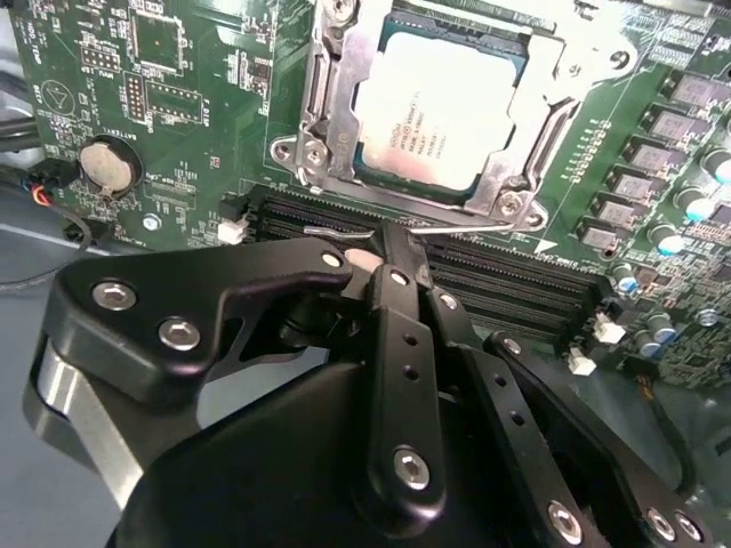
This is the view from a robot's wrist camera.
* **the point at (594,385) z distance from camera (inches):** 8
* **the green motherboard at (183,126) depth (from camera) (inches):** 6
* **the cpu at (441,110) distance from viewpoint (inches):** 5
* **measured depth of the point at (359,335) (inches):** 4
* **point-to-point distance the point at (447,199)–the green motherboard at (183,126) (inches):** 4
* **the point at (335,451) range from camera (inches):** 3
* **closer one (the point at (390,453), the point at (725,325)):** point at (390,453)
